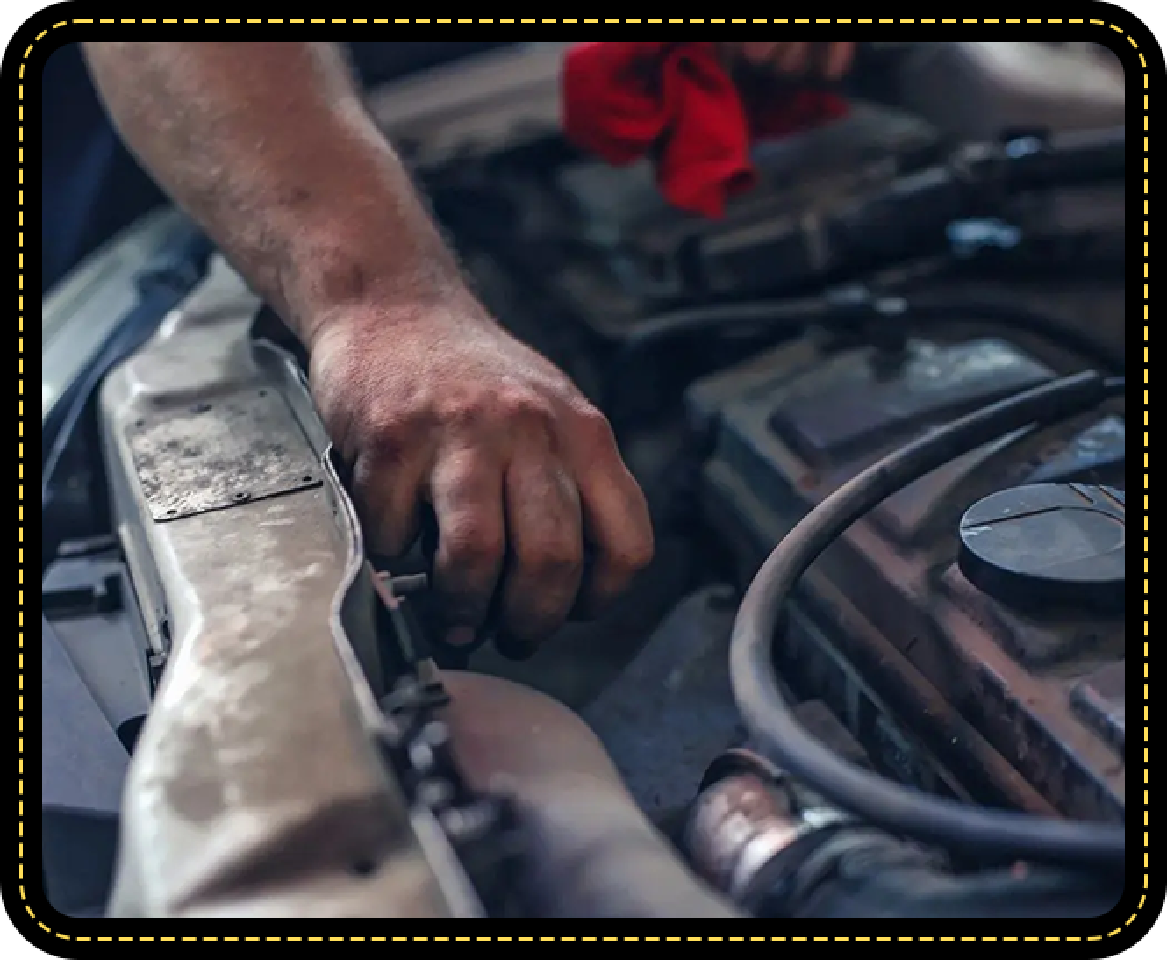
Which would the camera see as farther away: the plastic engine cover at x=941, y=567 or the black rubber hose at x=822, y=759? plastic engine cover
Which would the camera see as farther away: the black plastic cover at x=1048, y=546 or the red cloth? red cloth
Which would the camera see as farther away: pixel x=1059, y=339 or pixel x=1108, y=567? pixel x=1059, y=339
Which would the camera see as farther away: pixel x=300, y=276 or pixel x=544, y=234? pixel x=544, y=234
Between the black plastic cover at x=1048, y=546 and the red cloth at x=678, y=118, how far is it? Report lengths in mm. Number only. 326
